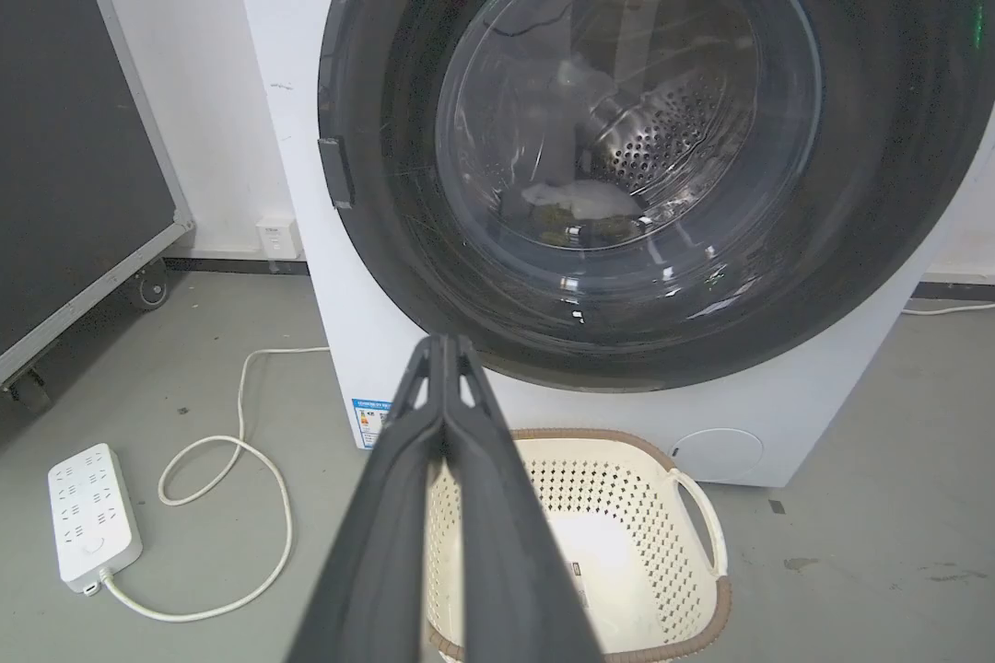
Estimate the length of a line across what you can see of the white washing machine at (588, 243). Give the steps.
Real size ≈ 60.4 cm
Edges: (303, 243), (941, 243)
Apparent size = 941 - 303 = 638 px
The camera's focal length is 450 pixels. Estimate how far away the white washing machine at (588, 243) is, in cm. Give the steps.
Distance = focal length · real size / apparent size = 450 · 60.4 / 638 = 42.6 cm
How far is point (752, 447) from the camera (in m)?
0.563
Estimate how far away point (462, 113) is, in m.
0.402
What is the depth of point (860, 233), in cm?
34.1
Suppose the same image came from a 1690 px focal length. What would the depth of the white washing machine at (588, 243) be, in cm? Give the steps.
Distance = focal length · real size / apparent size = 1690 · 60.4 / 638 = 160.0 cm
